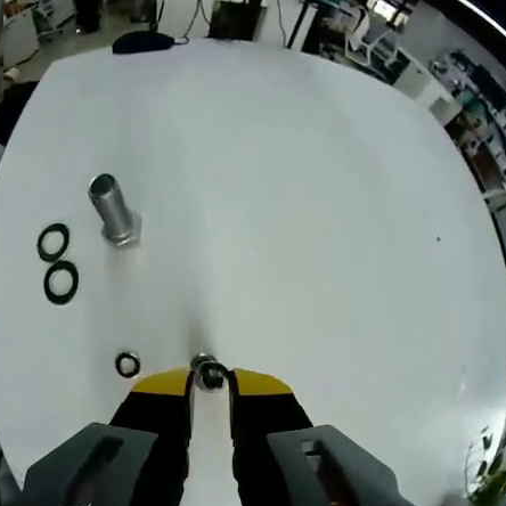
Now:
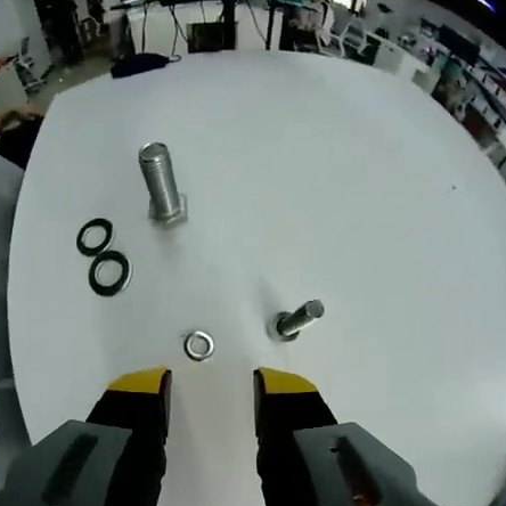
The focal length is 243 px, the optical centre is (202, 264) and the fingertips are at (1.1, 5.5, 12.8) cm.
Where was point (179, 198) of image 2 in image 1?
[132, 222]
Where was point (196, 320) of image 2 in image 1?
[129, 342]
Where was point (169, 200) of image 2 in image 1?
[120, 225]
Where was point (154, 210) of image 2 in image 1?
[107, 230]
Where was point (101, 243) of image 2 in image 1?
[58, 251]
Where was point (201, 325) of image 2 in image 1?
[132, 347]
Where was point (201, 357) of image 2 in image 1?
[129, 374]
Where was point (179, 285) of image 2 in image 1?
[120, 308]
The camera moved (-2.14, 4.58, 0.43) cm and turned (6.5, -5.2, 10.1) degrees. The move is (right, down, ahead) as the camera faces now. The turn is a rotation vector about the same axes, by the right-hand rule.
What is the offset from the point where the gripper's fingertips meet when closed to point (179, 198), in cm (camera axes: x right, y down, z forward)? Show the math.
In image 1: (132, 222)
Lens distortion: small
Without the rotation = (132, 222) rotated by (-6.5, 5.2, -10.1) degrees = (152, 261)
Disparity in y = 261 − 198 = 63 px
Pixels from centre = 261 − 264 = -3 px
Depth = (focal length × move down − pixels from centre × move ahead) / disparity = (243 × 4.58 − (-3) × 0.43) / 63 = (1112.94 − (-1.29)) / 63 = 1114.23 / 63 = 17.7 cm
Right of the camera ≈ -1.8 cm
Down from the camera ≈ -4.9 cm
Offset = (right, down, depth) − fingertips = (-1.8, -4.9, 17.7) − (1.1, 5.5, 12.8) = (-2.9, -10.4, 4.9) cm
Between the fingers? no
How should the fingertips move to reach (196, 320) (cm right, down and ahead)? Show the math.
In image 1: (129, 342)
Lens distortion: too large to triangulate
Depth ≈ 15.4 cm
Right of the camera = (x − centre x) × depth / focal length = (196 − 202) × 15.4 / 243 = -0.4 cm
Down from the camera = (y − centre y) × depth / focal length = (320 − 264) × 15.4 / 243 = 3.5 cm
Offset = (right, down, depth) − fingertips = (-0.4, 3.5, 15.4) − (1.1, 5.5, 12.8) = (-1.5, -2.0, 2.6) cm
Between the fingers? no
